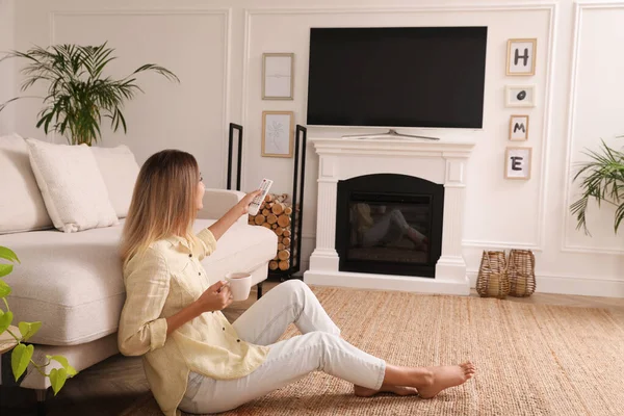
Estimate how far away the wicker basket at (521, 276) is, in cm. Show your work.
Opposite edges: (520, 249), (522, 297)
True size ≈ 32.5 cm
Apparent size = √((522 - 520)² + (297 - 249)²) = 48 px
Focal length ≈ 640 px
Distance = focal length · true size / apparent size = 640 · 32.5 / 48 = 433.3 cm
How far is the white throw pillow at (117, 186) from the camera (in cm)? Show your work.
Opposite edges: (97, 146), (124, 217)
True size ≈ 41.0 cm
Apparent size = √((124 - 97)² + (217 - 146)²) = 76 px
Distance = focal length · true size / apparent size = 640 · 41.0 / 76 = 345.3 cm
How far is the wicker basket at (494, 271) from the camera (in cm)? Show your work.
Opposite edges: (492, 250), (492, 297)
True size ≈ 31.5 cm
Apparent size = 297 - 250 = 47 px
Distance = focal length · true size / apparent size = 640 · 31.5 / 47 = 428.9 cm
